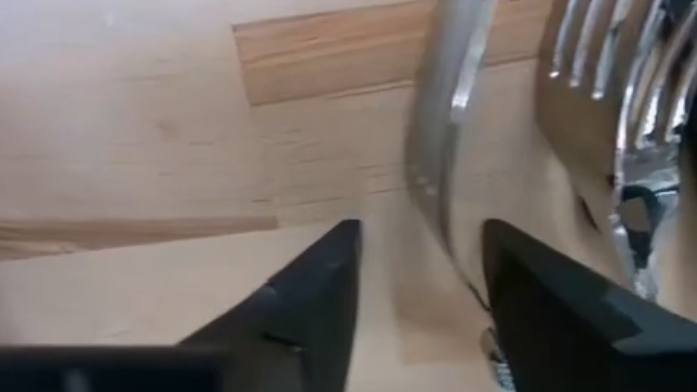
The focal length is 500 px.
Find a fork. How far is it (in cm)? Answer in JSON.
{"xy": [612, 107], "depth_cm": 8.8}
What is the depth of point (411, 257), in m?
0.115
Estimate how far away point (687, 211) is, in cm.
10.5
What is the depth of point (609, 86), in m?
0.087
